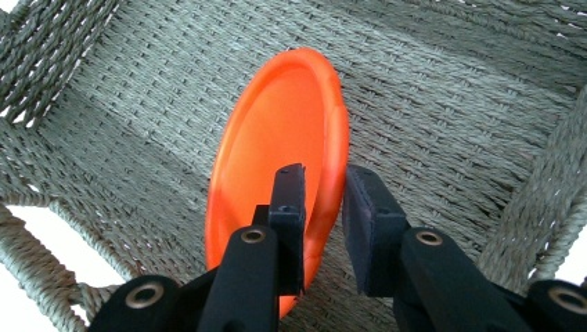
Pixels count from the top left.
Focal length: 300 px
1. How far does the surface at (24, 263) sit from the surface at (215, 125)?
5.9 inches
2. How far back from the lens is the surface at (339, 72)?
9.0 inches
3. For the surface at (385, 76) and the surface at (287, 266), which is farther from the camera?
The surface at (385, 76)
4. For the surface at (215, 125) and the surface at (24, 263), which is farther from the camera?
The surface at (215, 125)
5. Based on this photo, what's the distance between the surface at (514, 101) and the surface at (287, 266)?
7.7 inches
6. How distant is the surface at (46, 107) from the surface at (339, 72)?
10.9 inches
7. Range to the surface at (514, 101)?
7.6 inches
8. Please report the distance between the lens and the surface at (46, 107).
11.2 inches
